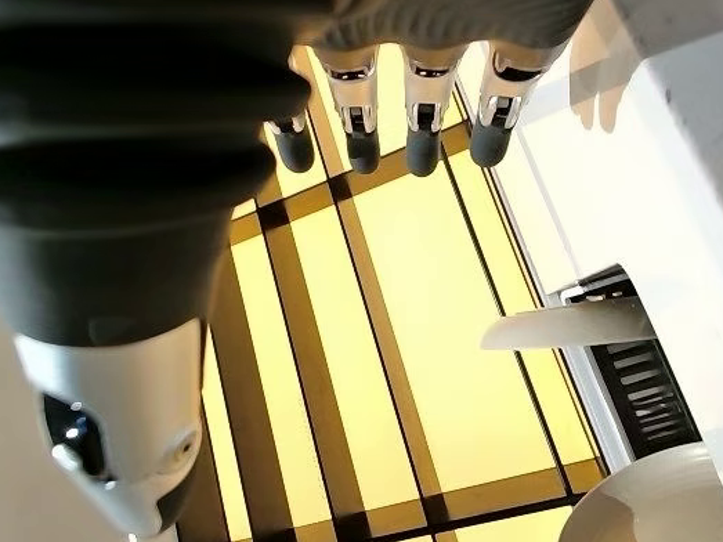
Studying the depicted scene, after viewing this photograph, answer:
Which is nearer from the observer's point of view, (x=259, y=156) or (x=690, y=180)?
(x=259, y=156)

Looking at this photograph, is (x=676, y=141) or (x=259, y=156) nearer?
(x=259, y=156)

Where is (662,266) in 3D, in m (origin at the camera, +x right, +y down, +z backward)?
(0.088, -0.001, -0.128)

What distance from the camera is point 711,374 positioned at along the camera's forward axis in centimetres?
12.6

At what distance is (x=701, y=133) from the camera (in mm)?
95

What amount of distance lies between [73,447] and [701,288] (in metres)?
0.14

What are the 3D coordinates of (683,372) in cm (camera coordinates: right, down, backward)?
(10.8, 3.4, -14.6)

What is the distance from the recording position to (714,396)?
0.428 ft

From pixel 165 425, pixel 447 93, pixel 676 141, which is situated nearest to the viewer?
pixel 165 425

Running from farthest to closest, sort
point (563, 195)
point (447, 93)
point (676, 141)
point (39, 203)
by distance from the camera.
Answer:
point (563, 195) > point (447, 93) > point (676, 141) > point (39, 203)

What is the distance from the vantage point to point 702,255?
0.11m

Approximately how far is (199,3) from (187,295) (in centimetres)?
3.8

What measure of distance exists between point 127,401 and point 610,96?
0.438 ft

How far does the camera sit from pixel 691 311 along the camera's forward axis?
123 mm

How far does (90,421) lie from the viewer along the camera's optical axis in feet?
0.22

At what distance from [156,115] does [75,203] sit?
14 millimetres

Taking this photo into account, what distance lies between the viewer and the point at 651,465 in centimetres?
31.9

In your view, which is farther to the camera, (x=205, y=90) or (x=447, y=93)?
(x=447, y=93)

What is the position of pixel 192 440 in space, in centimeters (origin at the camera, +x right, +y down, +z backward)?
(-3.0, 3.0, -7.8)

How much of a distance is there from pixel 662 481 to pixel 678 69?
319mm

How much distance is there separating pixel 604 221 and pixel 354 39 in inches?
4.71

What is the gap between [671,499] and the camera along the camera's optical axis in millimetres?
291

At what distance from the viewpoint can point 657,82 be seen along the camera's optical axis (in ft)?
0.32
